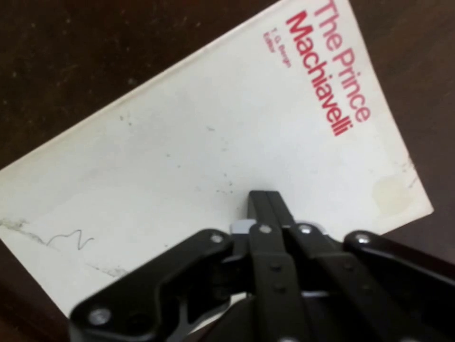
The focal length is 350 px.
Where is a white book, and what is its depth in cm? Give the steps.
Pixel: (261, 117)
Endpoints: (9, 248), (383, 96)
Span in pixels = √((383 - 9)² + (248 - 96)²) = 404 px
Physical span ≈ 19.8 cm
Depth = focal length · physical span / span in pixels = 350 · 19.8 / 404 = 17.2 cm
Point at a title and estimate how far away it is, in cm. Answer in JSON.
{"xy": [340, 119], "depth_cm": 16.7}
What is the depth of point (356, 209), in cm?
18.3
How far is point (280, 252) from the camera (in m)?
0.11
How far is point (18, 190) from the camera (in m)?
0.17
